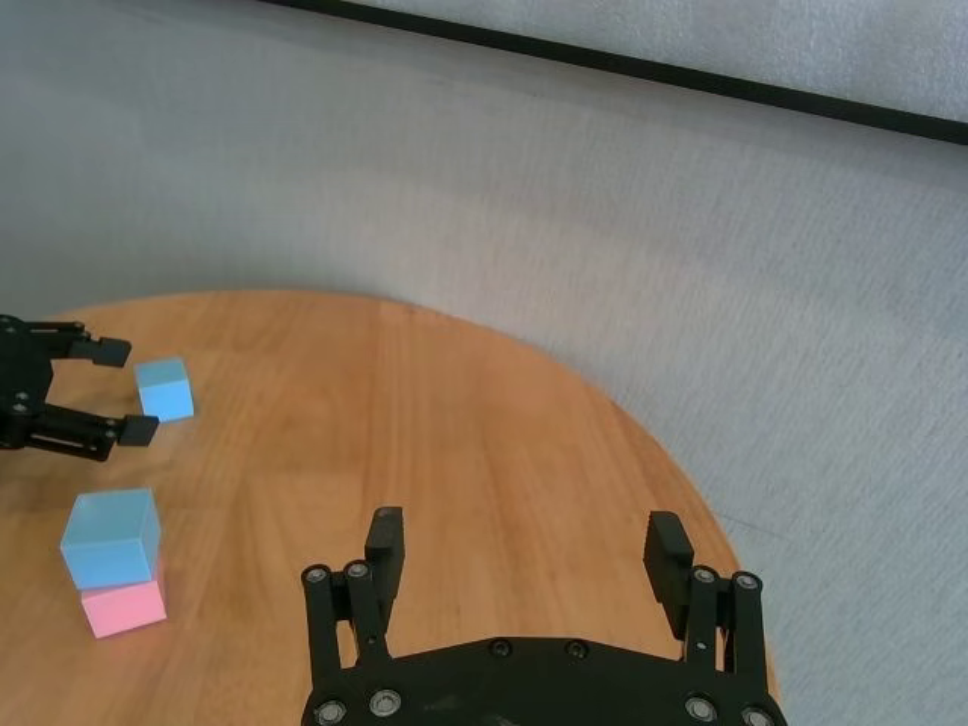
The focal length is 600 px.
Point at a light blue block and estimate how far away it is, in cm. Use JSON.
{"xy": [112, 536], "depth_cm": 25.5}
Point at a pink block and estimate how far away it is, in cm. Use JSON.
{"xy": [132, 605], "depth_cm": 27.4}
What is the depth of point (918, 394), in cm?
44.8
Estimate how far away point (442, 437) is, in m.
0.430
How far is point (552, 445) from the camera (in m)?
0.438
